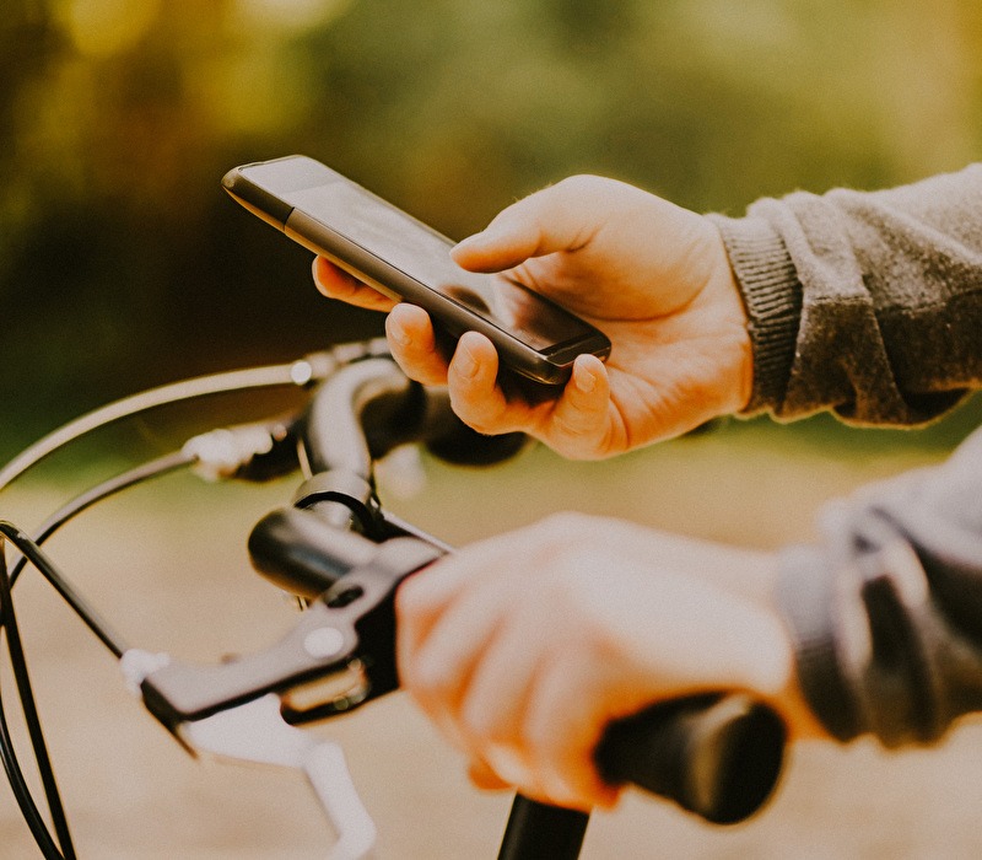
the phone screen seen at x=435, y=262 actual length: 9.7 centimetres
the black smartphone seen at x=414, y=265 len: 11.7 centimetres
farthest of the ribbed cuff seen at x=764, y=304 and the phone screen seen at x=435, y=262: the ribbed cuff
